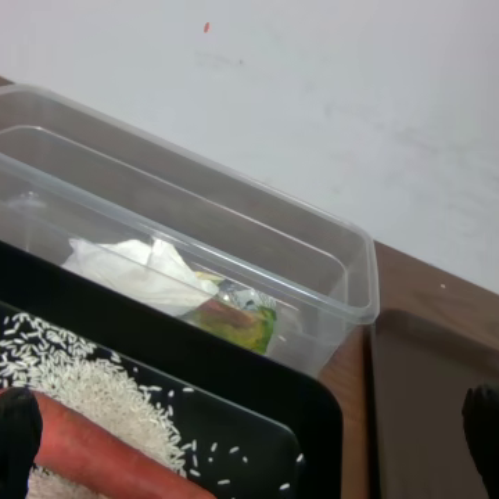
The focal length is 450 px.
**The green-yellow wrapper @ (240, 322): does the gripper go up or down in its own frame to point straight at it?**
Down.

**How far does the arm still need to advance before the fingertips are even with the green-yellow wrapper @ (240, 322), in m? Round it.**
Roughly 0.19 m.

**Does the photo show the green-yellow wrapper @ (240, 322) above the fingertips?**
Yes.

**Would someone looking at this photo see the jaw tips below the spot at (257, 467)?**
No.

